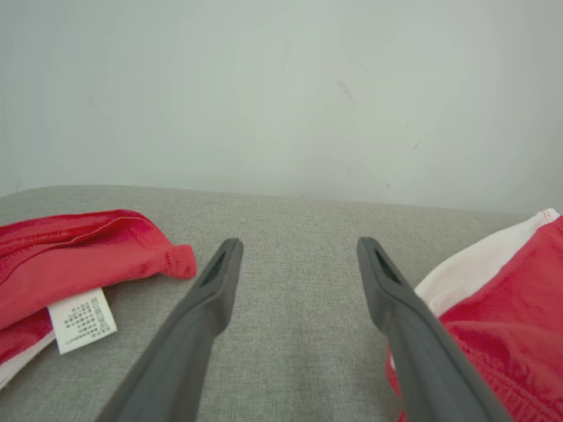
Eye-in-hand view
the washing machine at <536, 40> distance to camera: Not in the image.
the spot at pixel <506, 240> z-depth: 0.226 m.
point-to-point distance the spot at pixel <190, 109>–the spot at pixel <410, 347>: 0.522 m.
